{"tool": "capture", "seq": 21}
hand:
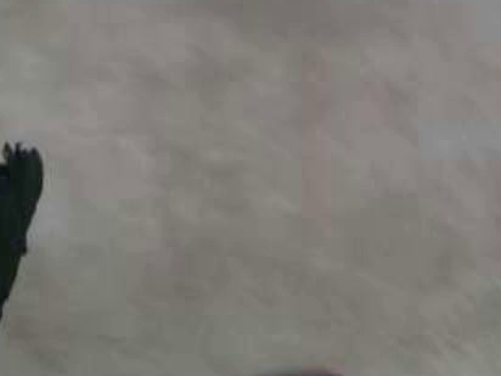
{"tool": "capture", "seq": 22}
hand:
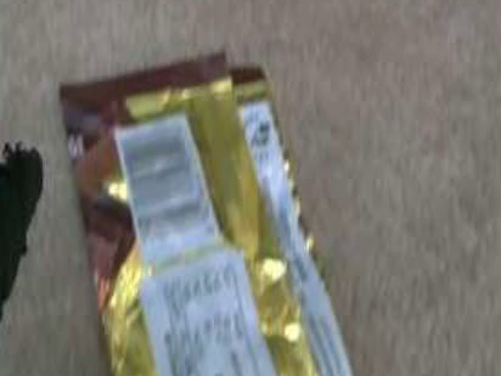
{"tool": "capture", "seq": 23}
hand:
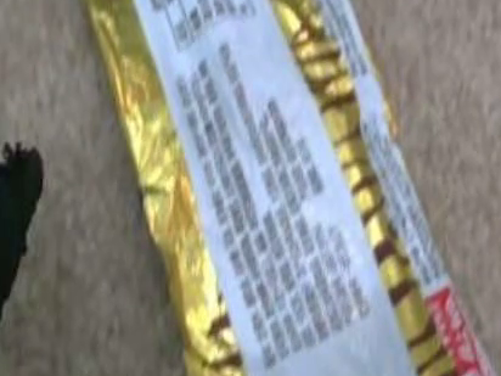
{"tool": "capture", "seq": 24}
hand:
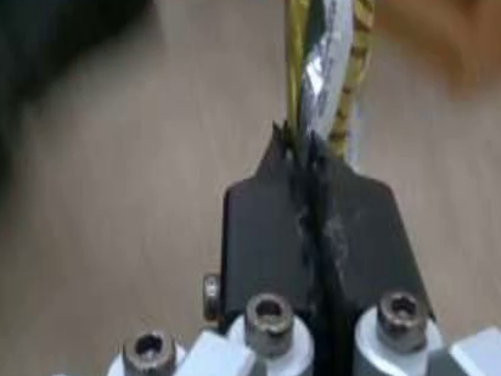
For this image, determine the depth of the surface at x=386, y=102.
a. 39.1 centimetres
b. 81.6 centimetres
b

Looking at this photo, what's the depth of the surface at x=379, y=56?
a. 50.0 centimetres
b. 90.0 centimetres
b

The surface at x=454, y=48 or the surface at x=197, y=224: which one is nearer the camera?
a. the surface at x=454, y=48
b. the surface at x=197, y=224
b

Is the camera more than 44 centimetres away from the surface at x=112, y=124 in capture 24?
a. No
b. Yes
b

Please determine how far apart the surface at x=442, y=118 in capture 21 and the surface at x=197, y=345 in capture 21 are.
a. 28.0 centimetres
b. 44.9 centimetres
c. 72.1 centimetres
a

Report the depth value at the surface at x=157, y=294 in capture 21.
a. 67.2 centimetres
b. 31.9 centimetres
b

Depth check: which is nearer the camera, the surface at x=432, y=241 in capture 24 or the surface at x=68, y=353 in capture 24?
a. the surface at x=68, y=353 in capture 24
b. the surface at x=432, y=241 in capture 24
a

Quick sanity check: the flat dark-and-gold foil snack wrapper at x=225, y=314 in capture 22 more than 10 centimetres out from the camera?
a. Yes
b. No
a

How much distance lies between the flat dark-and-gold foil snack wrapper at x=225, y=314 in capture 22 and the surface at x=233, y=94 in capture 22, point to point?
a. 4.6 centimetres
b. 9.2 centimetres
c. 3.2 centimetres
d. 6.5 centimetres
d

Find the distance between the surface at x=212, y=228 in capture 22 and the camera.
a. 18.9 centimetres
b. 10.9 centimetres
a

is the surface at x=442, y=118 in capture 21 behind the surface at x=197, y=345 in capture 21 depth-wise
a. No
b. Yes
b

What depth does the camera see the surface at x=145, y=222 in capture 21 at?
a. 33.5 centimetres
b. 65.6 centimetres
a

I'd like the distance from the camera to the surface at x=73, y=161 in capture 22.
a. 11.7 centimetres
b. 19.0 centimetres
b

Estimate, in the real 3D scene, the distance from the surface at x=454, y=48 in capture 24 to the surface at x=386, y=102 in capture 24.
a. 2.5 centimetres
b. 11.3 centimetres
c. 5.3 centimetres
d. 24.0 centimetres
b

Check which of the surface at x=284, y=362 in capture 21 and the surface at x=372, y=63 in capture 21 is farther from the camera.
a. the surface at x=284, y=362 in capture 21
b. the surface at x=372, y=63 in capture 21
b

